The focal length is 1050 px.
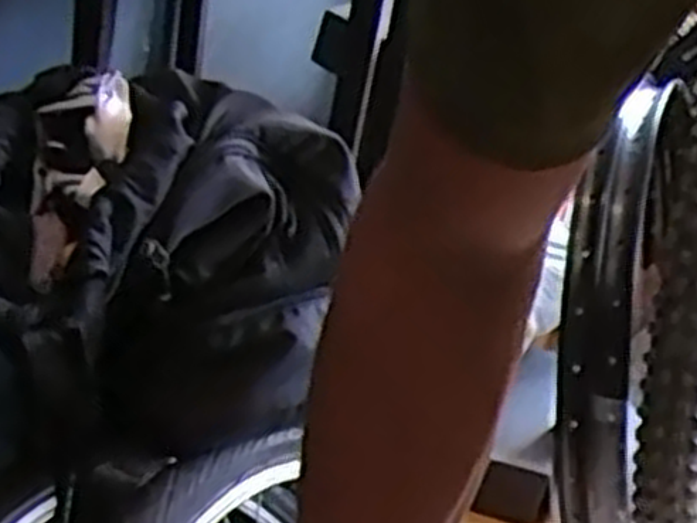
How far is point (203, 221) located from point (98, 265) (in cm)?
8.4

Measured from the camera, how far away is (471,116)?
335 mm

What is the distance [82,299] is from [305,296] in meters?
0.152

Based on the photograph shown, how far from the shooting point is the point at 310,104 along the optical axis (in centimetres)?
148.9

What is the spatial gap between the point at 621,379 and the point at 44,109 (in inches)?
22.95

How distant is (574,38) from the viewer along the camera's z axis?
311 millimetres

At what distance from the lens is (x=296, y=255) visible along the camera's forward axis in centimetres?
68.6

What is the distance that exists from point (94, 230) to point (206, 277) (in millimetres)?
89

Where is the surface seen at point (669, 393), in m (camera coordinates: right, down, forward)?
(0.279, 0.117, 0.947)

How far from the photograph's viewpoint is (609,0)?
11.91 inches

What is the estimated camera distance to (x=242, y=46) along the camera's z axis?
134.7cm

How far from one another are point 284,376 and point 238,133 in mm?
159

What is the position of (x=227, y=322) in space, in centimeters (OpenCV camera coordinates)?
(-7.8, 3.9, 66.8)

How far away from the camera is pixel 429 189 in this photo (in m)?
0.378

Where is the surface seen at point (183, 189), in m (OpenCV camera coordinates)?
(-0.103, -0.045, 0.648)

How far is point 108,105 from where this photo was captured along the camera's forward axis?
73.0cm

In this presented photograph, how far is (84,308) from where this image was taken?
1.978 ft

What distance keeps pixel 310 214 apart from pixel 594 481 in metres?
0.483
